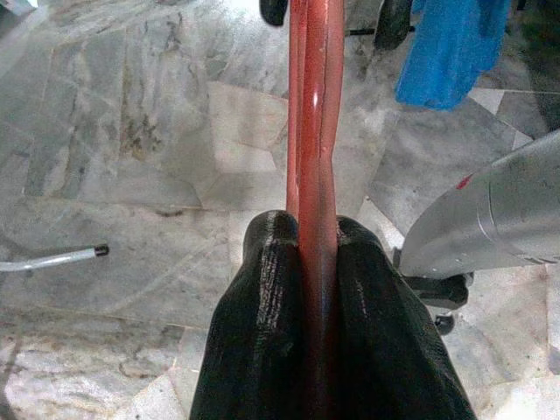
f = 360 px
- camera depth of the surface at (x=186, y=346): 78.9cm
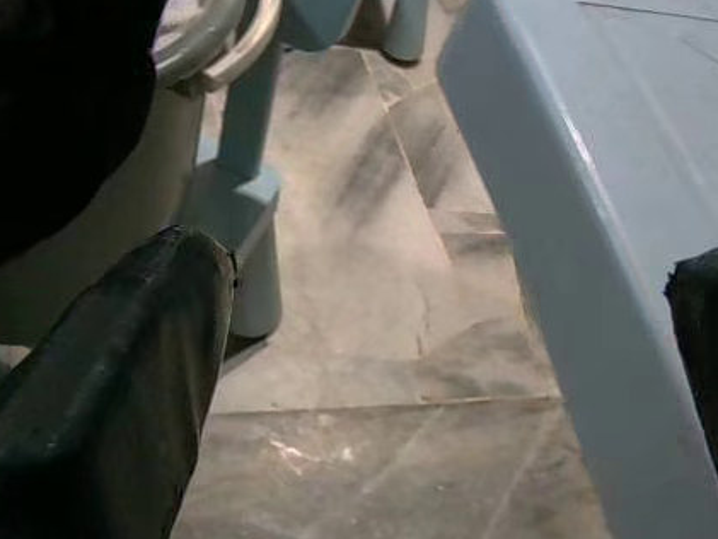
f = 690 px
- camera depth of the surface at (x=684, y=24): 23.0cm
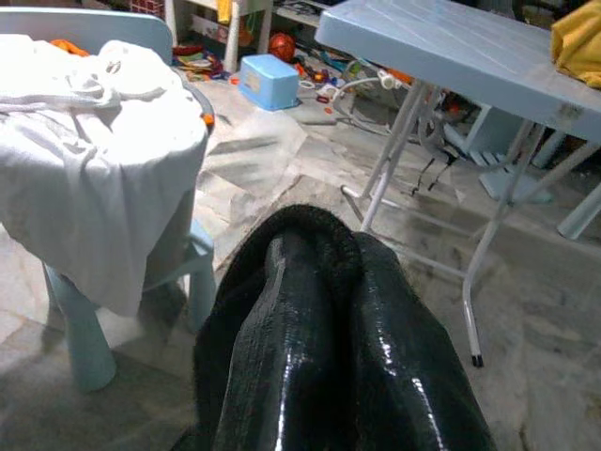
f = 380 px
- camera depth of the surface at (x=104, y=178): 44.8cm
